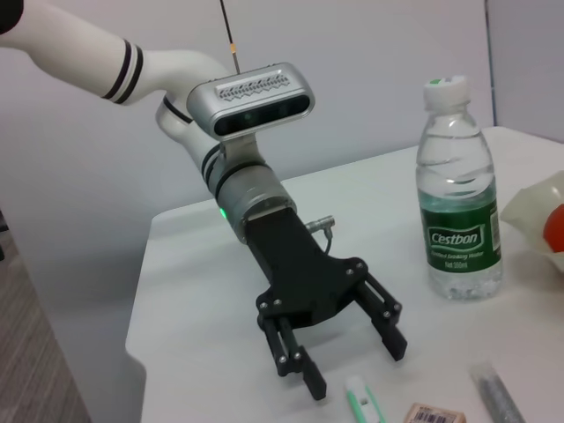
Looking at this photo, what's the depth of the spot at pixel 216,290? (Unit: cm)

About 55.3cm.

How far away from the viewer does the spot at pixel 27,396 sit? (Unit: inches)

Looks like 66.6in.

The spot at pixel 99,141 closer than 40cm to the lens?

No.

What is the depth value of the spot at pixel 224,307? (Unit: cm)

Maybe 51.5cm.

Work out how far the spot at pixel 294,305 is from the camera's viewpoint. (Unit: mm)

361mm or so.

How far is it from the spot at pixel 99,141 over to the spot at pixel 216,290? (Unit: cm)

Somewhere around 37.1cm.

